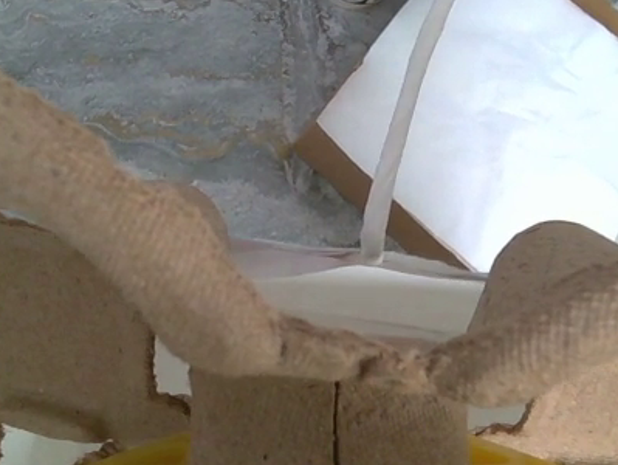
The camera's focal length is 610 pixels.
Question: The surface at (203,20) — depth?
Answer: 39 cm

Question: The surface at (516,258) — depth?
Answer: 8 cm

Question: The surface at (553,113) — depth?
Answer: 41 cm

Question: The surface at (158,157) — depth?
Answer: 37 cm

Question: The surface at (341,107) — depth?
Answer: 36 cm

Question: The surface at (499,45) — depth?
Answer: 40 cm

